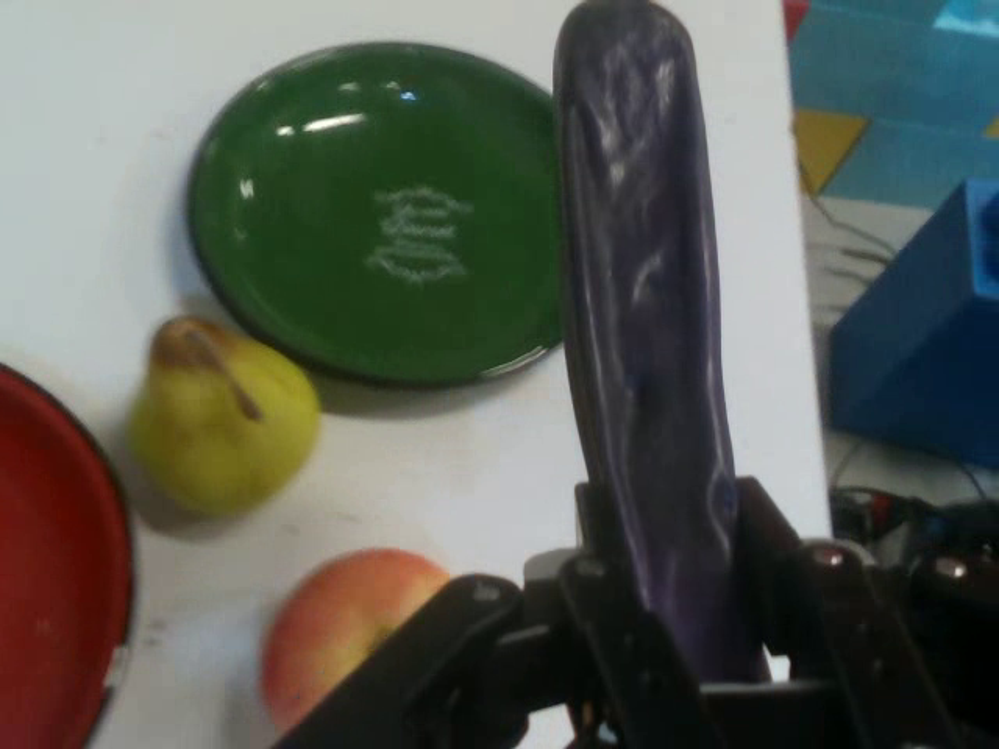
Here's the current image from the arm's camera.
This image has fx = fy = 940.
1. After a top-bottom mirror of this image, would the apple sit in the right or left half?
left
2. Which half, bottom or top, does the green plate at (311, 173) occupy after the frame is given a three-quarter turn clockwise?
bottom
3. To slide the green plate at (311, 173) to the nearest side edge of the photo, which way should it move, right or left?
left
